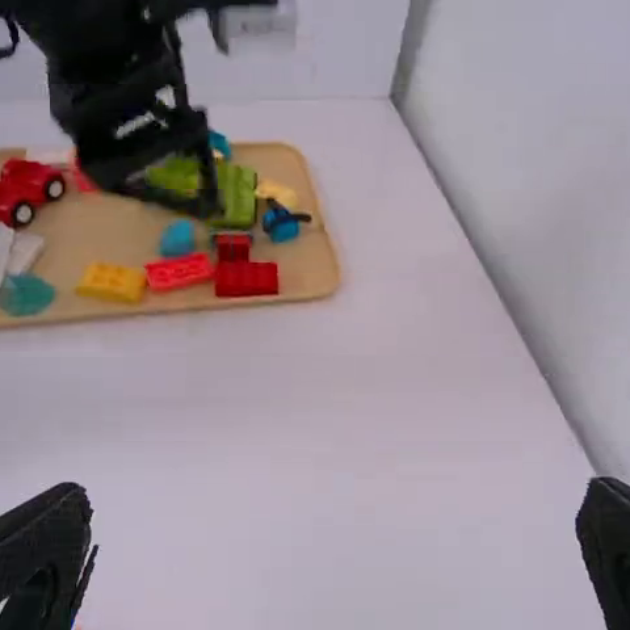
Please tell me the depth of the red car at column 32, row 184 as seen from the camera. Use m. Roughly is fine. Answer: 0.55 m.
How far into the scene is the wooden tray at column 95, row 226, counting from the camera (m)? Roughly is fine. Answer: 0.56 m.
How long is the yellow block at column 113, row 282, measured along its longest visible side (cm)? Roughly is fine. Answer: 6 cm.
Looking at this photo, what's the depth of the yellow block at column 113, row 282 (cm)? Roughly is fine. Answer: 49 cm.
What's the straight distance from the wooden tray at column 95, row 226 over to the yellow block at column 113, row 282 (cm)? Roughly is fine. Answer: 11 cm.
